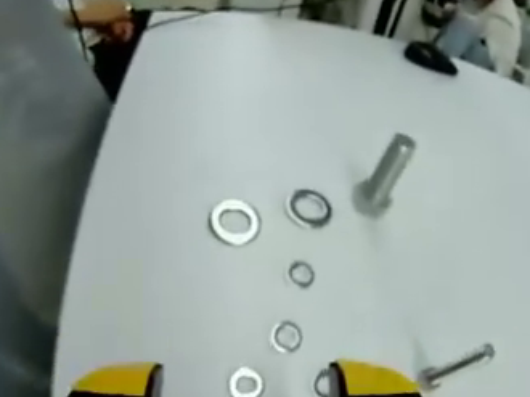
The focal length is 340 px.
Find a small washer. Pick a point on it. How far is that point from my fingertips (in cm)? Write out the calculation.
Where the fingertips would meet: pixel (242, 370), depth ~ 12.5 cm
Small washer: pixel (232, 206), depth ~ 24.2 cm
Forward = object depth - fingertip depth = 24.2 - 12.5 = 11.7 cm
Right of the fingertips ~ -0.4 cm
Down from the fingertips ~ -6.7 cm
Total distance = sqrt(forward**2 + right**2 + down**2) = sqrt(11.7**2 + (-0.4)**2 + (-6.7)**2) = 13.5 cm
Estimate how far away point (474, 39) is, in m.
1.430
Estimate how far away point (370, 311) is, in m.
0.201
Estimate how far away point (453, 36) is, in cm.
150.6
